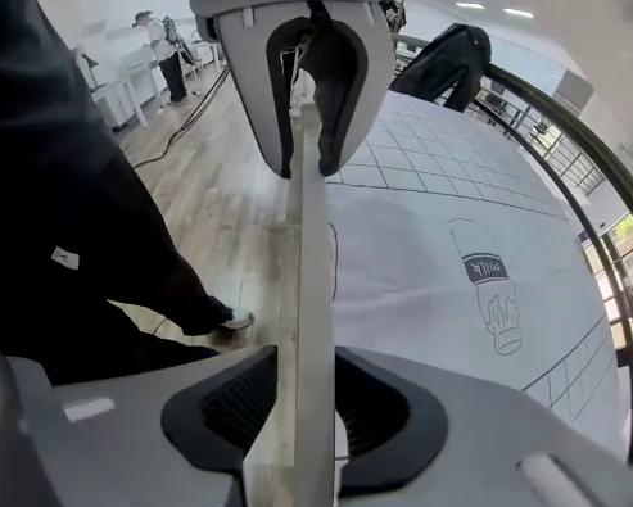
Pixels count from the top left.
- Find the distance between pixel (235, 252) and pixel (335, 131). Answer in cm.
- 101.3 centimeters
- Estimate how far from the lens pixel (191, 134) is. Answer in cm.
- 156.3 centimeters
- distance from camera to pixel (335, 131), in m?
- 0.104 meters
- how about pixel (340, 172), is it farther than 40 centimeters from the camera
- No
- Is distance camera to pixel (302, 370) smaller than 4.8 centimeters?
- No
